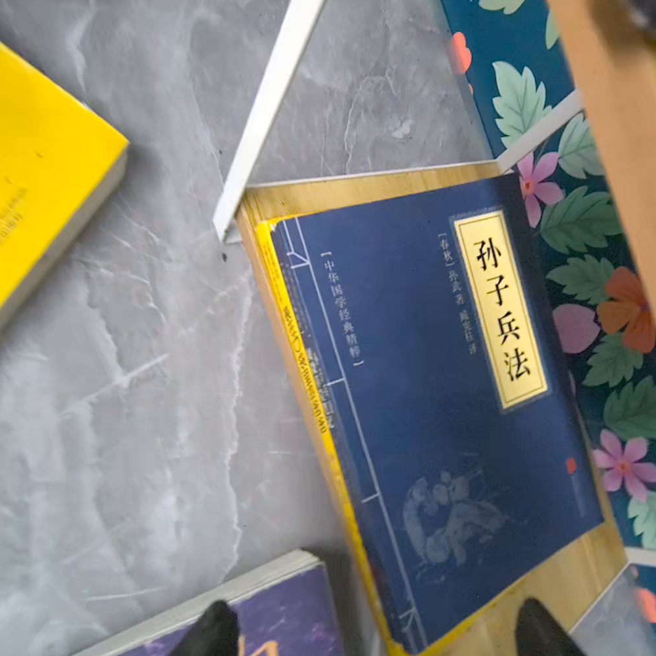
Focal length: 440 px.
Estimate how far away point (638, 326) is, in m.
0.351
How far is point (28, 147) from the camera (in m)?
0.186
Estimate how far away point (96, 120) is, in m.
0.197
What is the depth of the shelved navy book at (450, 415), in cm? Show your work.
Physical size ≈ 18.3 cm
Endpoints: (382, 200), (505, 588)
Size in the image = √((505 − 382)² + (588 − 200)²) = 407 px
Depth = focal length × physical size ÷ size in the image = 440 × 18.3 ÷ 407 = 19.8 cm
